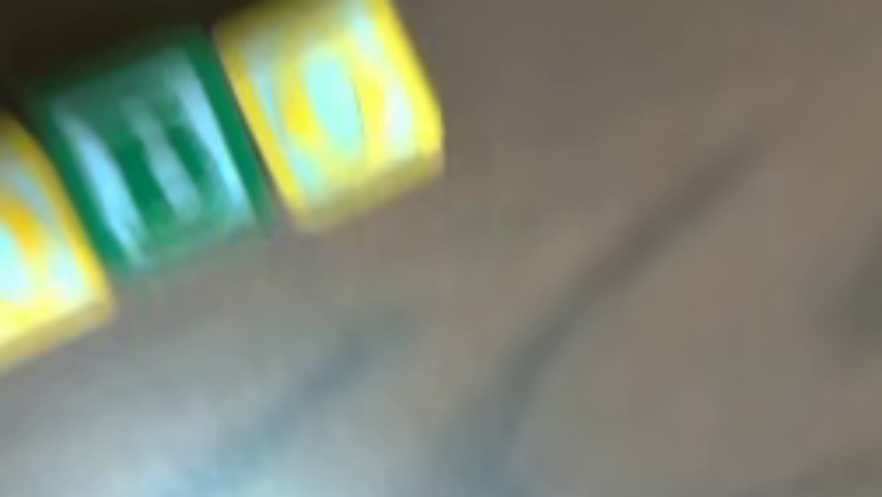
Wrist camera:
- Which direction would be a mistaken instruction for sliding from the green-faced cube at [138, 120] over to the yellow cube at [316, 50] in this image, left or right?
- Left
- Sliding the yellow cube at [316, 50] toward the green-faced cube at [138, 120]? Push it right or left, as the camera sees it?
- Left
